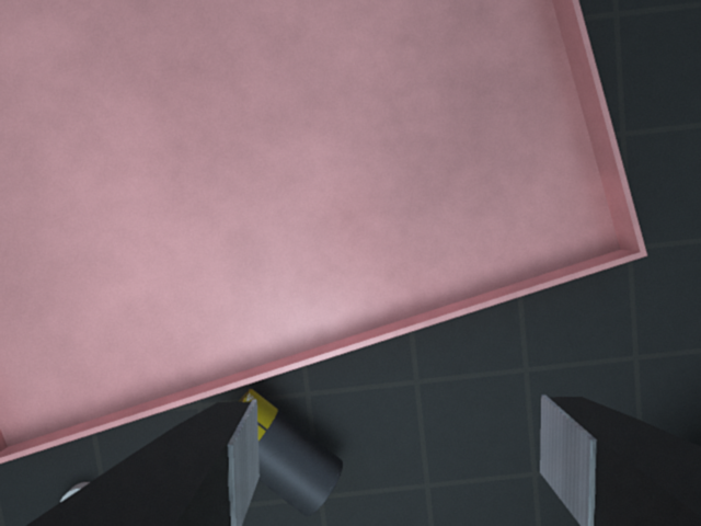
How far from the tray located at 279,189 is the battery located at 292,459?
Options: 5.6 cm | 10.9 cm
10.9 cm
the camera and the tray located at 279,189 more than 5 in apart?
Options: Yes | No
Yes
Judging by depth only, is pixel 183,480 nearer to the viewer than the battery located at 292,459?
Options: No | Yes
Yes
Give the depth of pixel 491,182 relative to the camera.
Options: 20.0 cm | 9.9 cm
20.0 cm
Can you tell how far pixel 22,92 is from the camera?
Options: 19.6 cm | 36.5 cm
19.6 cm
